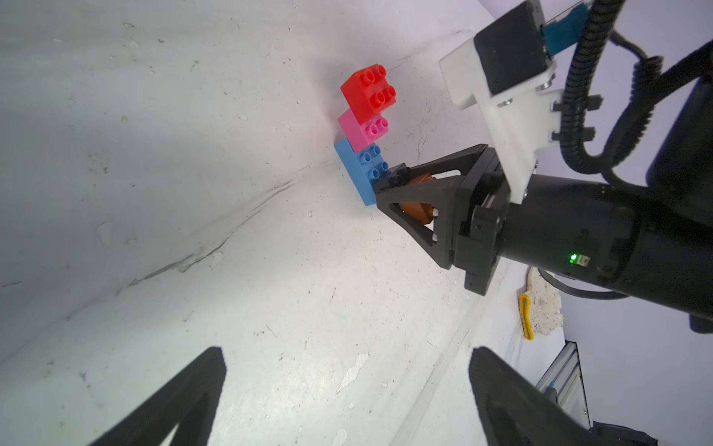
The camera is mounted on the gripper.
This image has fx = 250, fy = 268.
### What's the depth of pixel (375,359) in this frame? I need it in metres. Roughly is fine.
0.23 metres

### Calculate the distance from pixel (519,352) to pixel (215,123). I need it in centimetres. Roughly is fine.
52 centimetres

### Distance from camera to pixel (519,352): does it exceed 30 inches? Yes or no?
no

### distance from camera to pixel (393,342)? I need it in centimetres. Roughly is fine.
24 centimetres

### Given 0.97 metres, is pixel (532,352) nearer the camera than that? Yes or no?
yes

